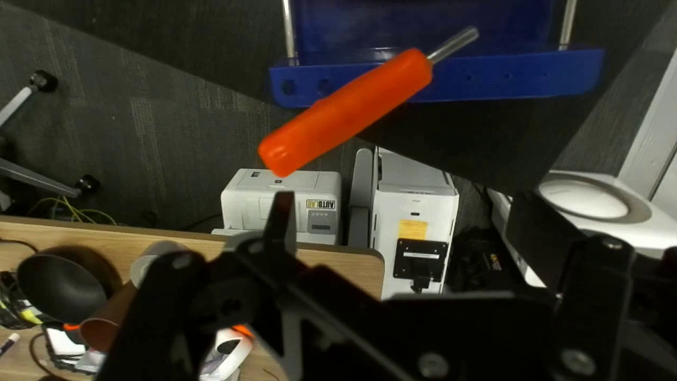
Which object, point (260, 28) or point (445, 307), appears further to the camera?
point (260, 28)

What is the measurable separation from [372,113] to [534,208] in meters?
0.07

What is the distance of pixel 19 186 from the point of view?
1.58m

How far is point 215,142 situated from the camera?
1461 mm

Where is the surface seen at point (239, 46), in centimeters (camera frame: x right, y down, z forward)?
(-8.2, -11.9, 31.8)

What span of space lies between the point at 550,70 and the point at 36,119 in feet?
5.91

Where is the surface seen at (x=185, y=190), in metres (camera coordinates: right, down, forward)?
(-0.623, -0.005, 1.563)

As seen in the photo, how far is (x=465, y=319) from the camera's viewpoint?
0.287 feet

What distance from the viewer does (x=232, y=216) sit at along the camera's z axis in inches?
54.35

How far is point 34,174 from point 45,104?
26.7 cm

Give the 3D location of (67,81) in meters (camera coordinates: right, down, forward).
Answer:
(-0.981, -0.400, 1.401)

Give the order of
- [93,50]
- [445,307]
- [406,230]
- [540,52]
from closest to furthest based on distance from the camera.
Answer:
1. [445,307]
2. [540,52]
3. [406,230]
4. [93,50]

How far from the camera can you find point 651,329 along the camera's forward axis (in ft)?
0.37

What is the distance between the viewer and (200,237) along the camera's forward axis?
0.75m

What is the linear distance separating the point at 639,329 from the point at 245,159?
1451 mm

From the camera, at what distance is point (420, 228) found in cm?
118.3

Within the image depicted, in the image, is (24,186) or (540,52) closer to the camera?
(540,52)

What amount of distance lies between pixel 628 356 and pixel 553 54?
0.652ft

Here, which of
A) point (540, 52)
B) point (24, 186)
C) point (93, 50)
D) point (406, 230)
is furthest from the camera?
point (24, 186)

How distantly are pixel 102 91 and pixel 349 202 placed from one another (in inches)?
38.88

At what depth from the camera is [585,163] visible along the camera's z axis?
1471 mm

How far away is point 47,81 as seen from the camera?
4.545ft
